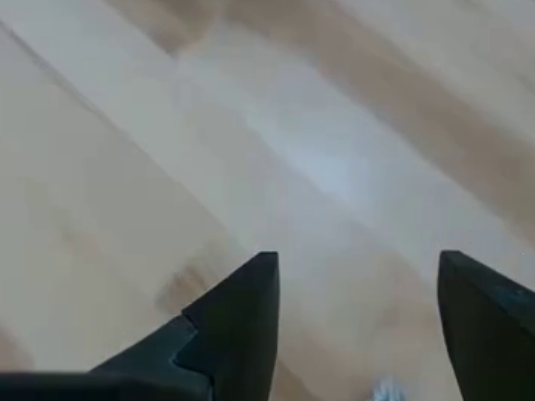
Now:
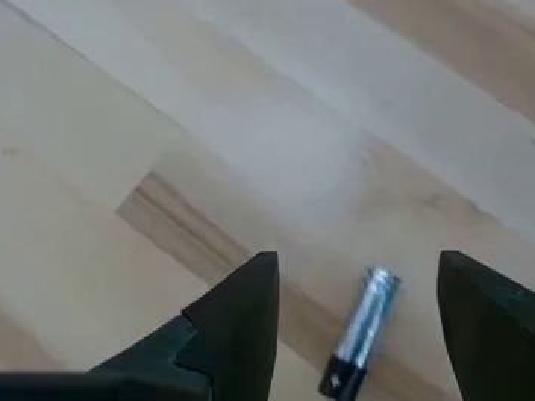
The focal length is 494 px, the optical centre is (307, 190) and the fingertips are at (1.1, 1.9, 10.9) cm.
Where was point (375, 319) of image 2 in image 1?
out of view
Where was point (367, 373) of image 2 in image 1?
out of view
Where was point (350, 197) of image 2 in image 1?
[365, 306]
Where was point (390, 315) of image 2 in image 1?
out of view
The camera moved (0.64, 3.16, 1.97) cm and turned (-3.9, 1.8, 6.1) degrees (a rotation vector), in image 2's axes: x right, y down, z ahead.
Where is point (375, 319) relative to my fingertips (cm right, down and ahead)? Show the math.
Match in image 1: out of view, so can't triangulate
Depth ≈ 18.3 cm
Right of the camera = (x − centre x) × depth ÷ focal length = (375 − 307) × 18.3 ÷ 494 = 2.5 cm
Down from the camera = (y − centre y) × depth ÷ focal length = (319 − 190) × 18.3 ÷ 494 = 4.8 cm
Offset = (right, down, depth) − fingertips = (2.5, 4.8, 18.3) − (1.1, 1.9, 10.9) = (1.4, 2.9, 7.4) cm
Between the fingers? no
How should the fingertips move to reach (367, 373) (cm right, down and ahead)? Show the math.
Match in image 1: out of view, so can't triangulate
Depth ≈ 18.3 cm
Right of the camera = (x − centre x) × depth ÷ focal length = (367 − 307) × 18.3 ÷ 494 = 2.2 cm
Down from the camera = (y − centre y) × depth ÷ focal length = (373 − 190) × 18.3 ÷ 494 = 6.8 cm
Offset = (right, down, depth) − fingertips = (2.2, 6.8, 18.3) − (1.1, 1.9, 10.9) = (1.1, 4.9, 7.4) cm
Between the fingers? no
